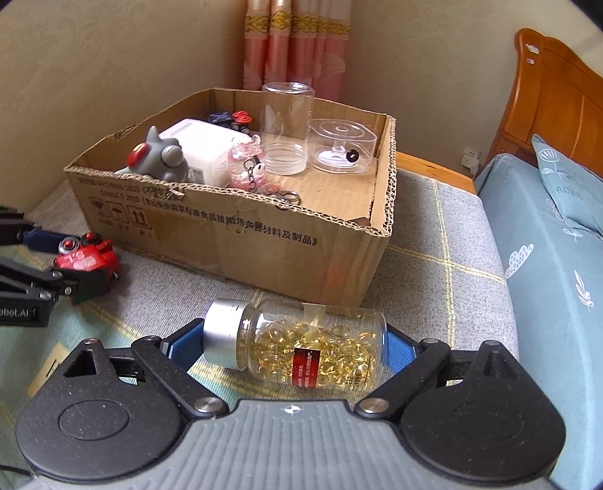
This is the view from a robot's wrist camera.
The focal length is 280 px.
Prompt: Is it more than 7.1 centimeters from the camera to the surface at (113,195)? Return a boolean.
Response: true

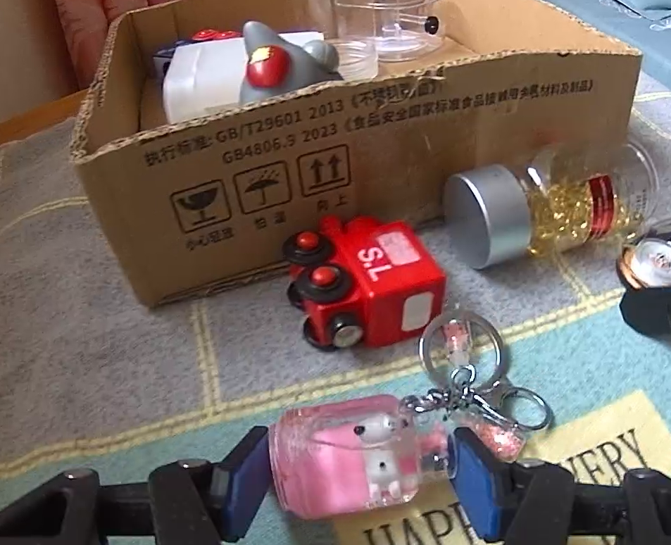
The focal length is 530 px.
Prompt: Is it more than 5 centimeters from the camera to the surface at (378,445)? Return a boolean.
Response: true

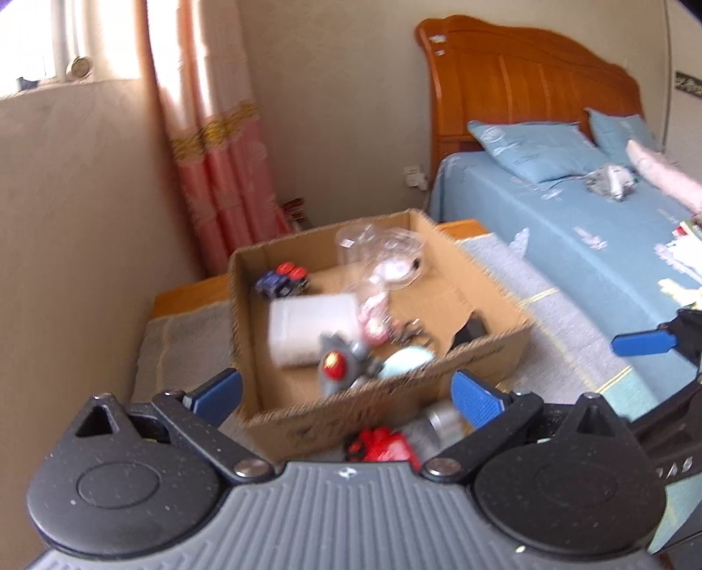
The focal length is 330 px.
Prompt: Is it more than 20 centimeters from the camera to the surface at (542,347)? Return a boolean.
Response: true

